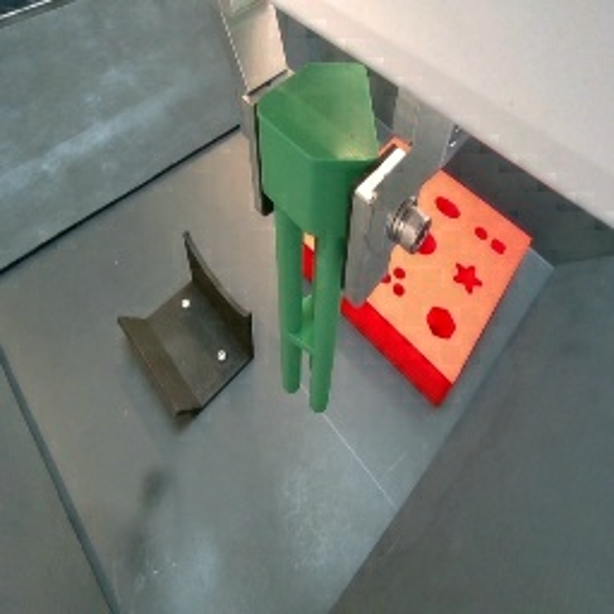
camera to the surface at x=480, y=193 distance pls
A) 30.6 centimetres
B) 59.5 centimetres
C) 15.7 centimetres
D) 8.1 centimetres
B
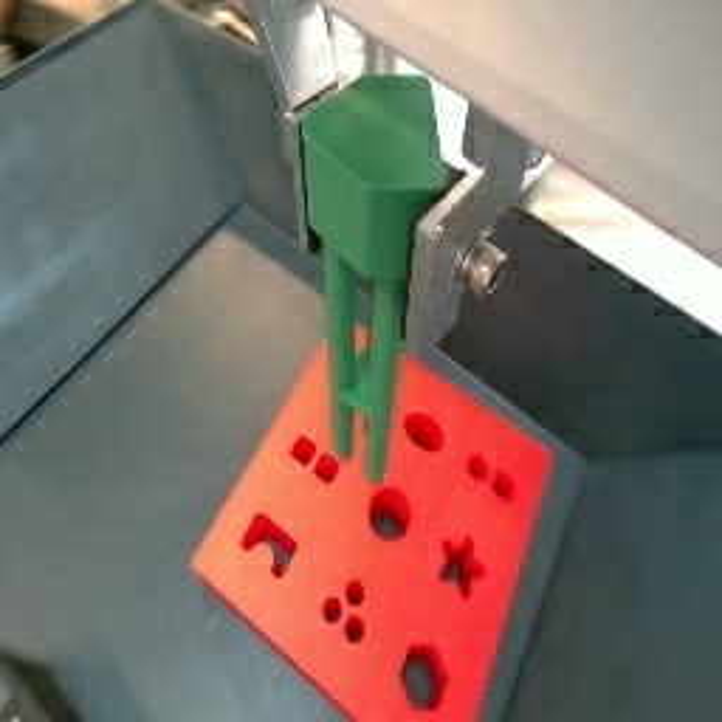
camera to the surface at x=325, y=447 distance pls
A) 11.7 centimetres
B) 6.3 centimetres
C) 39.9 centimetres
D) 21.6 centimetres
C
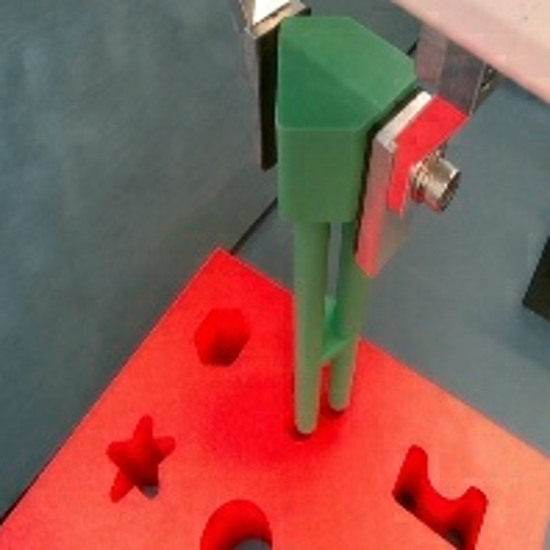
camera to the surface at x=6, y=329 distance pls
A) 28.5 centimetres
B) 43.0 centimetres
A
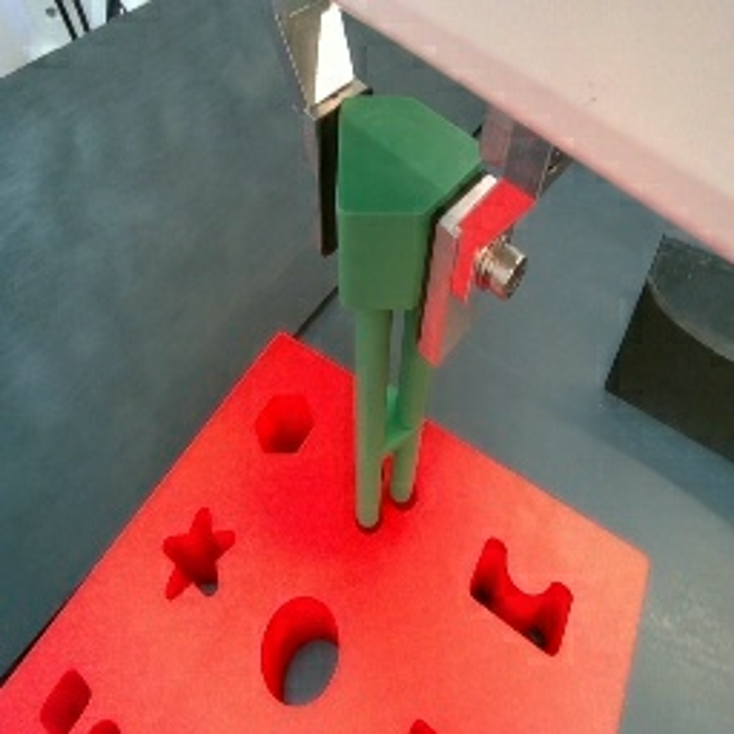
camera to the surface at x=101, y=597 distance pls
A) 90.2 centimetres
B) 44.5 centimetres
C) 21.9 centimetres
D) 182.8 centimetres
C
